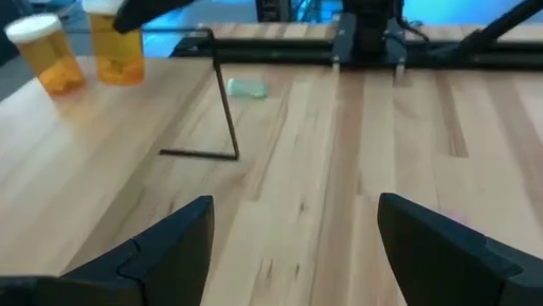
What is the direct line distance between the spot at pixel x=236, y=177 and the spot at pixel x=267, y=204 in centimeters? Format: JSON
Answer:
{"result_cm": 6.3}
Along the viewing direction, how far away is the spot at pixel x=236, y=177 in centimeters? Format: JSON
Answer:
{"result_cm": 44.4}
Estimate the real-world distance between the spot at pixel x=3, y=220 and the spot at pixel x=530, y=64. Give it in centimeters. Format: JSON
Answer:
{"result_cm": 71.2}
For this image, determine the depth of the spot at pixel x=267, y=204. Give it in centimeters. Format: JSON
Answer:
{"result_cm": 40.4}
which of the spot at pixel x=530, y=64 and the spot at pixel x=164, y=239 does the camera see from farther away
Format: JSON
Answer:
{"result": "spot at pixel x=530, y=64"}
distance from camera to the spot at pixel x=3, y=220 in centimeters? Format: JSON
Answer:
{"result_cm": 22.2}
